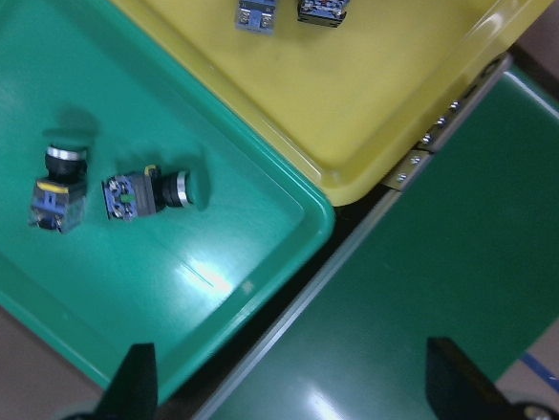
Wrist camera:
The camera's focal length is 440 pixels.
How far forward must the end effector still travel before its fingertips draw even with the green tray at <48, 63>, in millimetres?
212 mm along the approach axis.
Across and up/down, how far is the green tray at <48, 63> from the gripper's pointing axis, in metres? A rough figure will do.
The gripper should go 0.18 m left and 0.14 m up.
